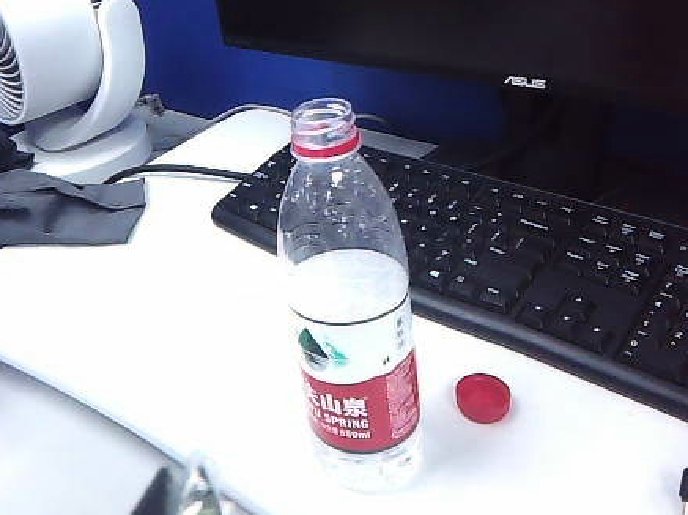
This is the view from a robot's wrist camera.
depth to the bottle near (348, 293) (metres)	0.335
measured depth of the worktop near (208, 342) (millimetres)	537
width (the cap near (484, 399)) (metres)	0.032
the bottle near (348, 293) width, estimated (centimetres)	5.9
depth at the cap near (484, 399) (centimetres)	44.1
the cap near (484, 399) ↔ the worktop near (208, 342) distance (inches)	7.8
